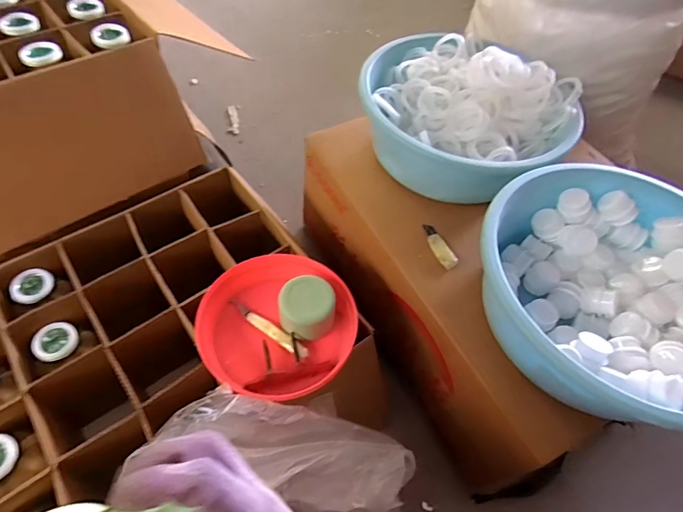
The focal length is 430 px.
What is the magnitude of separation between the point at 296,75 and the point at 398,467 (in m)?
1.350

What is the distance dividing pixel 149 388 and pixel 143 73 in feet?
1.841

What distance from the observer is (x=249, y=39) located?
5.151 feet

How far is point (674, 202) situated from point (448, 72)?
0.424 meters

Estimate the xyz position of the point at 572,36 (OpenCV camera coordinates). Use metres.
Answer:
(0.474, -0.453, 0.898)

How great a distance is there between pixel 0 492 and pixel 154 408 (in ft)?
0.676

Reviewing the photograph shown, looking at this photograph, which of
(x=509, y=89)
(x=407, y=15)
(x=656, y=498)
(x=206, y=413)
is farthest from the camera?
(x=407, y=15)

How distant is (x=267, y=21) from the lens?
165.7cm

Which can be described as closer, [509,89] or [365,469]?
[365,469]

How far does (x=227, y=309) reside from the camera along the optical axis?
0.675 meters

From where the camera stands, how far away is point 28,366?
24.38 inches

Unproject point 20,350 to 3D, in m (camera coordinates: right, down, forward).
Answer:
(-0.473, 0.140, 0.621)

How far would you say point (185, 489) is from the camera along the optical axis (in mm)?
217

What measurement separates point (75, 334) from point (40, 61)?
17.85 inches

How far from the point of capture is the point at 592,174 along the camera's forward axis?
69.5cm

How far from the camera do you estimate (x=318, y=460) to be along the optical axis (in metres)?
0.535

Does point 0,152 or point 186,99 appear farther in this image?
point 186,99

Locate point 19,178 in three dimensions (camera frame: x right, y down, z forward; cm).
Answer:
(-55.7, -13.4, 72.7)

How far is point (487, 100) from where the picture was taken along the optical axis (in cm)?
73.5

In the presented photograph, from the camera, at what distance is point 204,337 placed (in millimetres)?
613

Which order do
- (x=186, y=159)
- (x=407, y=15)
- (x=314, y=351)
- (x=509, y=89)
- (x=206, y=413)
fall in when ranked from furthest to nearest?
(x=407, y=15), (x=186, y=159), (x=509, y=89), (x=314, y=351), (x=206, y=413)

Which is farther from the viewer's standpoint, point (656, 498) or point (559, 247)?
point (656, 498)

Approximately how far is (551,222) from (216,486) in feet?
2.075
